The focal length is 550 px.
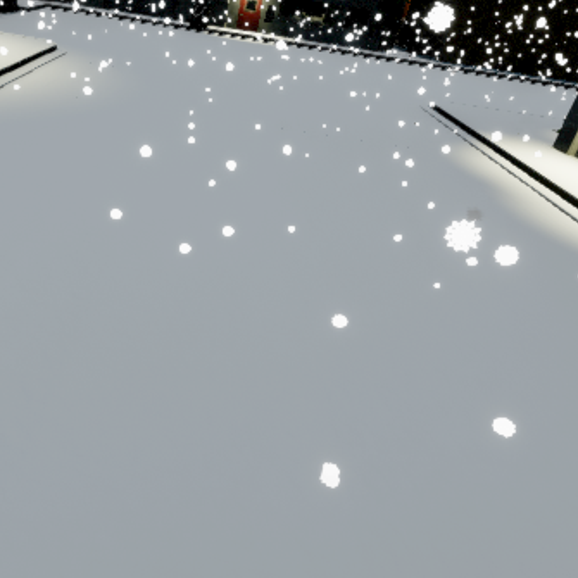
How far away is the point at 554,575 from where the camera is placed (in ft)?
15.6

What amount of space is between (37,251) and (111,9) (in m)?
36.6

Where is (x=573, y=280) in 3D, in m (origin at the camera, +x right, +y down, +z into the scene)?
(4.78, -0.12, 10.56)

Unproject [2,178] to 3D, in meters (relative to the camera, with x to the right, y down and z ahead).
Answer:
(-5.19, -2.01, 9.32)

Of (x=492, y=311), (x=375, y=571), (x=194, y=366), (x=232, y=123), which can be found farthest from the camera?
(x=232, y=123)

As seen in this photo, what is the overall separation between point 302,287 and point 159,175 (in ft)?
15.4

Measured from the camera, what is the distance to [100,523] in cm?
400

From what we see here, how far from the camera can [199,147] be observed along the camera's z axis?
13.3 meters

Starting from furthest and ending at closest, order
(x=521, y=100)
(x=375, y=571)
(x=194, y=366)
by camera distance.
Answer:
(x=521, y=100), (x=194, y=366), (x=375, y=571)

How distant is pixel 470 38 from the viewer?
41.5 metres

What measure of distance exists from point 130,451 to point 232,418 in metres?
1.10

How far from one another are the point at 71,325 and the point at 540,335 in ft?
21.1

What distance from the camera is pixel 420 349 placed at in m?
7.38

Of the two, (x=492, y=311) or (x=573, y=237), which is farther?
(x=573, y=237)

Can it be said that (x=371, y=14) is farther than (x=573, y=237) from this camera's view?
Yes

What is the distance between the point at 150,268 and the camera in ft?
25.2

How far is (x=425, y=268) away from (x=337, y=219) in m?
2.03

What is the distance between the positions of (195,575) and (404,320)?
4931mm

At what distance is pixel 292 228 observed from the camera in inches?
352

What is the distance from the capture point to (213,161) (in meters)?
12.6

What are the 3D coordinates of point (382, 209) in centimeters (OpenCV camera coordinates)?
(180, -161, 1190)

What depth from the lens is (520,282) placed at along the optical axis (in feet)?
32.8

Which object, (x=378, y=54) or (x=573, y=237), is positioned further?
(x=378, y=54)
